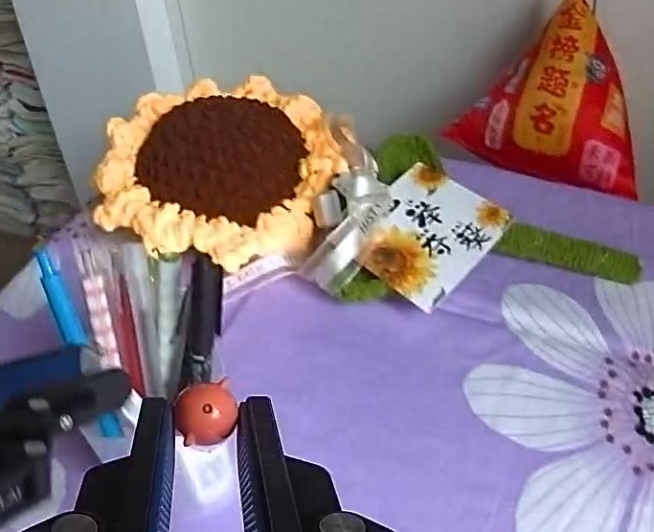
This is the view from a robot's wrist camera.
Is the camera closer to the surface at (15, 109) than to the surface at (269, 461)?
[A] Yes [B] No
[B] No
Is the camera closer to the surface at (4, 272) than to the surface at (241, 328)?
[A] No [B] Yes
[A] No
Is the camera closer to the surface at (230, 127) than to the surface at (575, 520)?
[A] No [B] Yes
[A] No
